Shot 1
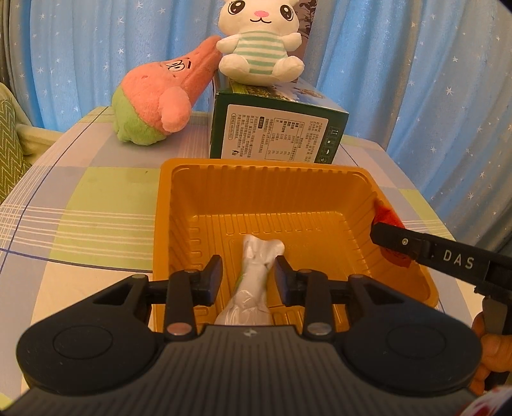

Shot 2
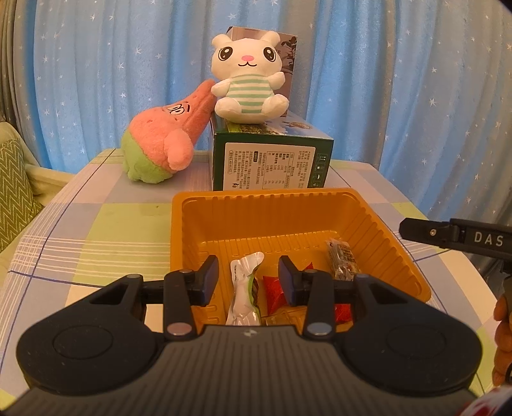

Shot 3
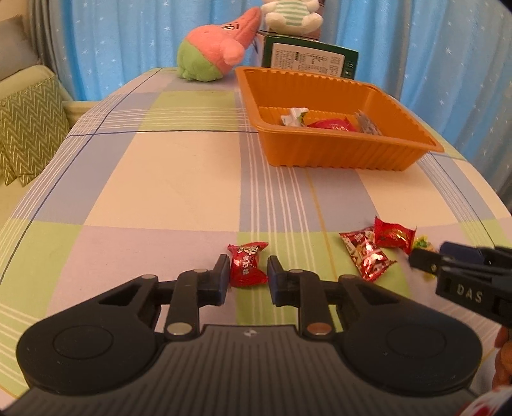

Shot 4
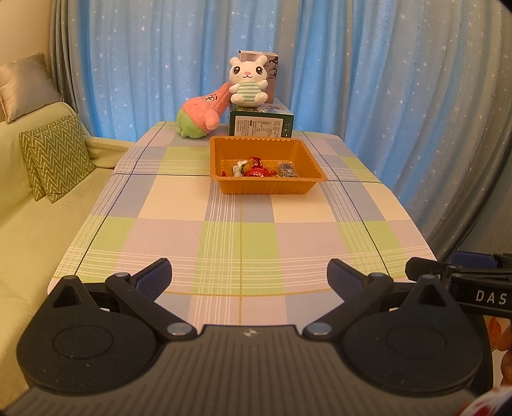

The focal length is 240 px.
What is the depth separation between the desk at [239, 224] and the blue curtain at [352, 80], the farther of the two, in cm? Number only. 38.8
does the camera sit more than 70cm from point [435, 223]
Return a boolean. true
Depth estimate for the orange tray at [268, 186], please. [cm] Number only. 55.6
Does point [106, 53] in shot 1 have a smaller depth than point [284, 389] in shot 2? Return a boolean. false
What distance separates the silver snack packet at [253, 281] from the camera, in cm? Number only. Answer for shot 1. 20.4
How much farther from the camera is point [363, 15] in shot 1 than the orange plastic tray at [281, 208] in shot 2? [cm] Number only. 13.0
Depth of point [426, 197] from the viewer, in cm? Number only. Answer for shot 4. 107.9
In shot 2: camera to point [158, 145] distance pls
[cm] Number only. 39.0
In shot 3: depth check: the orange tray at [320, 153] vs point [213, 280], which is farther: orange tray at [320, 153]
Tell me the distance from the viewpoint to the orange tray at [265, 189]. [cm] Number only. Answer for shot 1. 28.6
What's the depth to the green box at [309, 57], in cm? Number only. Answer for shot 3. 40.2
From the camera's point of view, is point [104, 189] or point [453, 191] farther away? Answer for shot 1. point [453, 191]
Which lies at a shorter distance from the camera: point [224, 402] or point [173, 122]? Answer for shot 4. point [224, 402]
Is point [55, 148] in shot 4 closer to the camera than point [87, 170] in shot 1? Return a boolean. false
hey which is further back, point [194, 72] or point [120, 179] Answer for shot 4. point [194, 72]
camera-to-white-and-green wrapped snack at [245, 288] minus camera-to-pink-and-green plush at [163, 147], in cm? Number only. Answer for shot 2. -15.2
